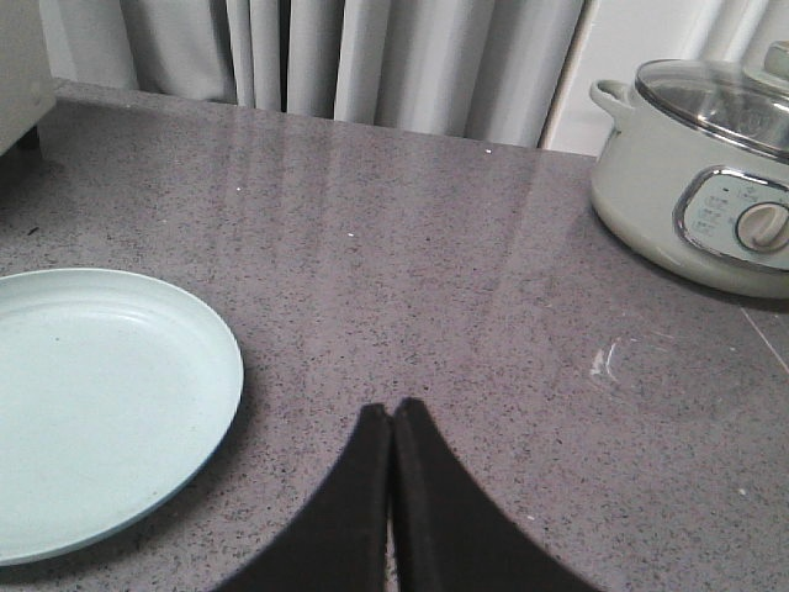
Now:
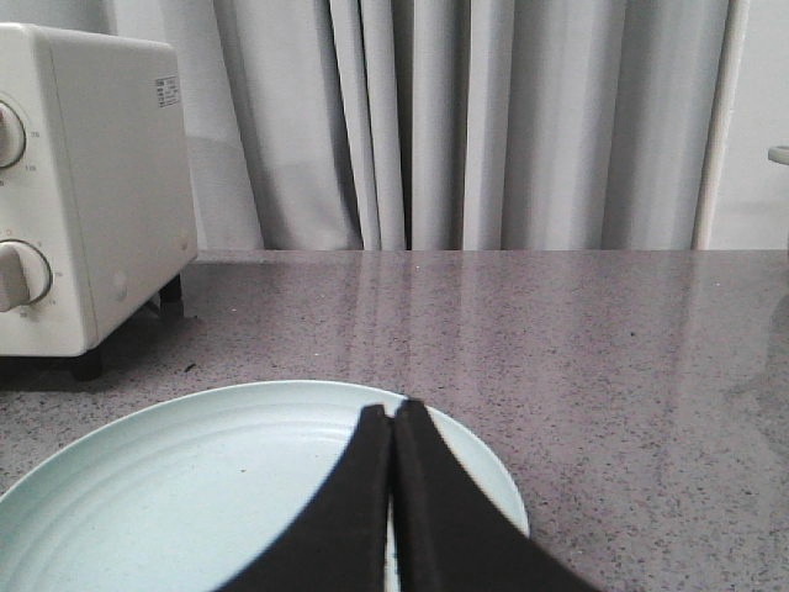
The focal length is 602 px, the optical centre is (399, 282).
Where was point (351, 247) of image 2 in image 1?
[226, 97]
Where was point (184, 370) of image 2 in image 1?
[27, 233]
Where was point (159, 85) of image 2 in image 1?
out of view
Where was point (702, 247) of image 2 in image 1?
[546, 145]
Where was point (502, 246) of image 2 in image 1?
[373, 116]
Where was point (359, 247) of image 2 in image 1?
[233, 99]
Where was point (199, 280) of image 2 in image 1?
[61, 125]
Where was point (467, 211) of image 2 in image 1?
[340, 81]
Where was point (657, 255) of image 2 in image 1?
[503, 150]
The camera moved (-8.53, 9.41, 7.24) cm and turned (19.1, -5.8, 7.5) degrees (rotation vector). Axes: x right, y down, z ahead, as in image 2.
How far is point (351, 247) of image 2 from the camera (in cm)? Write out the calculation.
Same point in image 1: (226, 97)
Lens distortion: small
Corrected for the turn = (226, 97) rotated by (-19.1, 5.8, -7.5) degrees = (287, 323)
Disparity in y = 323 - 247 = 76 px
Pixels from centre = 323 - 282 = 41 px
Depth = (focal length · move down - pixels from centre · move ahead) / disparity = (602 · 9.41 - 41 · 7.24) / 76 = (5664.82 - 296.84) / 76 = 5367.98 / 76 = 70.6 cm
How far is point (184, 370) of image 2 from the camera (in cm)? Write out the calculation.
Same point in image 1: (27, 233)
Lens distortion: small
Corrected for the turn = (27, 233) rotated by (-19.1, 5.8, -7.5) degrees = (103, 479)
Disparity in y = 479 - 370 = 109 px
Pixels from centre = 479 - 282 = 197 px
Depth = (focal length · move down - pixels from centre · move ahead) / disparity = (602 · 9.41 - 197 · 7.24) / 109 = (5664.82 - 1426.28) / 109 = 4238.54 / 109 = 38.9 cm
